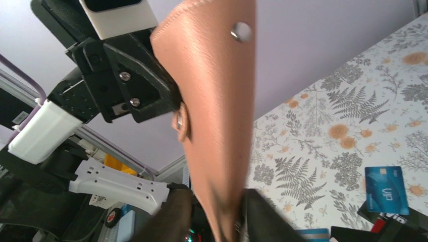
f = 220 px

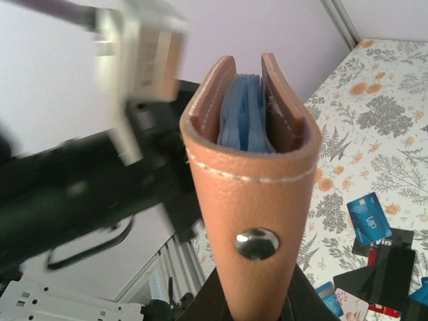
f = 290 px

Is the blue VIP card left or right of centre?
Right.
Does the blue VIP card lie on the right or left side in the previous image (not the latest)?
Right.
